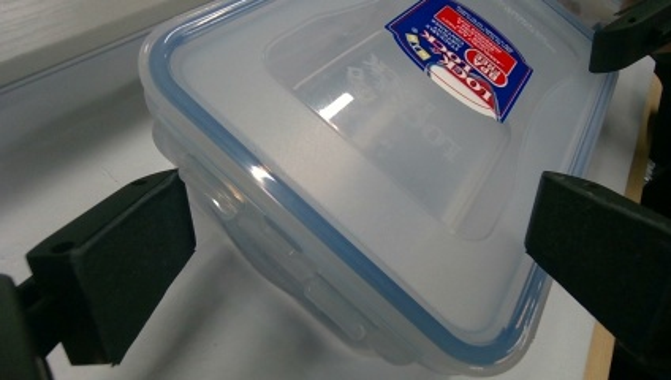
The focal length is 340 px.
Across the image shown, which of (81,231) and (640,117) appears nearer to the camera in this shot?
(81,231)

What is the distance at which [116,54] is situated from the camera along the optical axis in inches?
6.14

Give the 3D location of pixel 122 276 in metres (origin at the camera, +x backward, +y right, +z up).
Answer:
(-0.064, -0.040, -0.016)

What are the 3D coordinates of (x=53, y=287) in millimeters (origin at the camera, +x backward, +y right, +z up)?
(-55, -46, -16)

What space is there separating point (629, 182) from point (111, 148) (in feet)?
1.10

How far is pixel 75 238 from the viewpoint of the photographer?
0.190 feet

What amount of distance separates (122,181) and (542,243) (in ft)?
0.47

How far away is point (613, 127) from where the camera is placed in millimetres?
285

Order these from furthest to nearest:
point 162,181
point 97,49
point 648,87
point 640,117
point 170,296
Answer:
1. point 648,87
2. point 640,117
3. point 97,49
4. point 170,296
5. point 162,181

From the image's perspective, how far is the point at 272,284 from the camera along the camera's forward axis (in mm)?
134

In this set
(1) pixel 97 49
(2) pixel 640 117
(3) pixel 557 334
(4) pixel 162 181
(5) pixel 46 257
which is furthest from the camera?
(2) pixel 640 117

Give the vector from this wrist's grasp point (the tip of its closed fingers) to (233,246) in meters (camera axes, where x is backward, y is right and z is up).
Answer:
(-0.024, -0.050, -0.020)

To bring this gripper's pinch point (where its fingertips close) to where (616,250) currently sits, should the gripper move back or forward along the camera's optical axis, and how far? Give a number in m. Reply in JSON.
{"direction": "back", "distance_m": 0.043}

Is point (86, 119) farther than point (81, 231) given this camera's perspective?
Yes

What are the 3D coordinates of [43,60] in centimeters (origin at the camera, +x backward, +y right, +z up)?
(-13.5, -11.6, 5.1)

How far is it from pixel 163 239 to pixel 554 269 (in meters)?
0.09

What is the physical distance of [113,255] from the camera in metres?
0.06

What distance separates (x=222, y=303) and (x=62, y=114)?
99mm

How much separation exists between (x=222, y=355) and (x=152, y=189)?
72 millimetres

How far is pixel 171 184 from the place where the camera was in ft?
0.26

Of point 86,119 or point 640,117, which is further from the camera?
point 640,117

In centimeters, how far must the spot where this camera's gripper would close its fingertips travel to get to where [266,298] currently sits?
5.7

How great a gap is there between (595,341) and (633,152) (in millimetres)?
187

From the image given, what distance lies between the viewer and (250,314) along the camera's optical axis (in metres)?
0.13

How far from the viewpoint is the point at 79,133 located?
0.445 ft

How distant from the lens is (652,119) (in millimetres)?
327

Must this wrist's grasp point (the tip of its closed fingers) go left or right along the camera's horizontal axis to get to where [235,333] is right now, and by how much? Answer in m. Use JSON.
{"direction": "left", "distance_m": 0.046}
